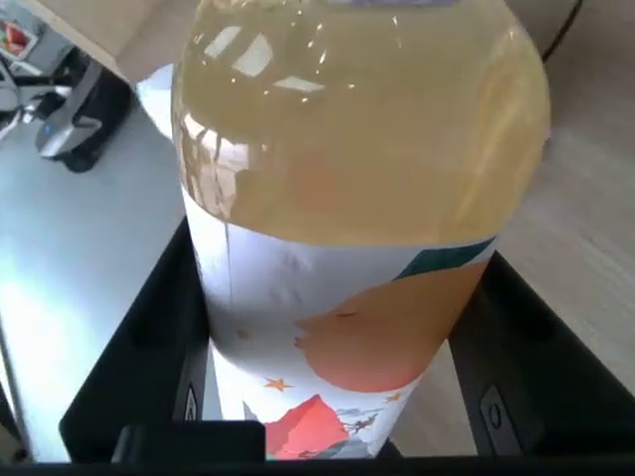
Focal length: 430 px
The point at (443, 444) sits 12 inches from the camera.
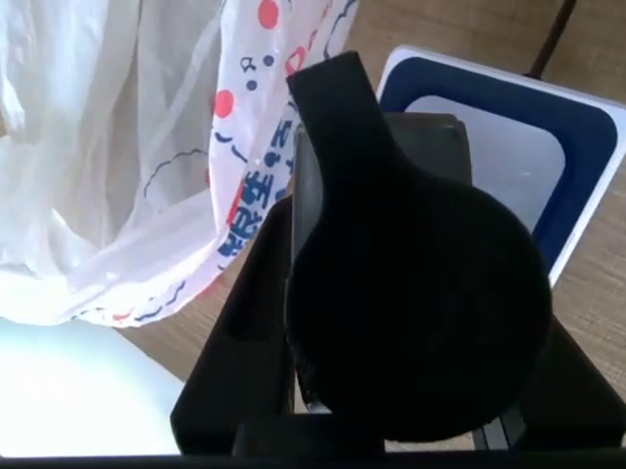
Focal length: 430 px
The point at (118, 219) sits 12 inches from the camera.
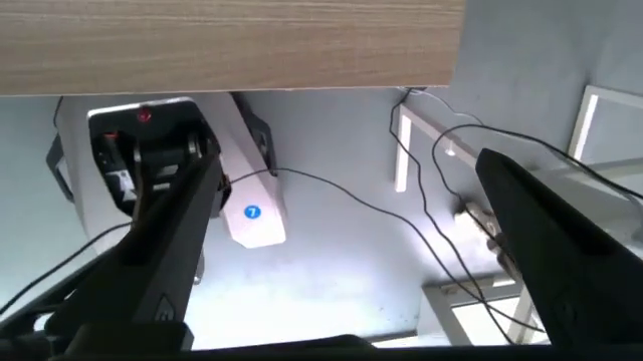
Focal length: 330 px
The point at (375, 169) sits 48 inches from the camera.
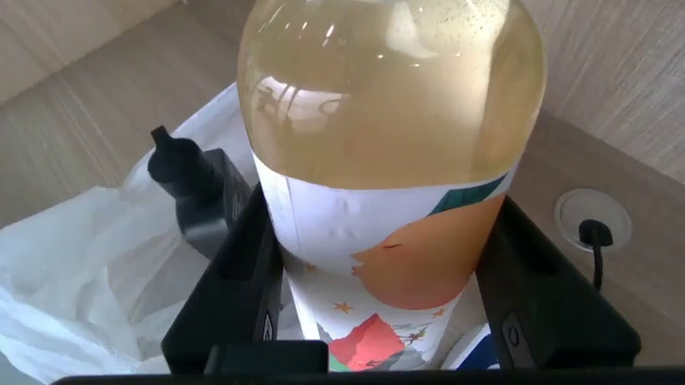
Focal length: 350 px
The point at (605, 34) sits 10 inches from the camera.
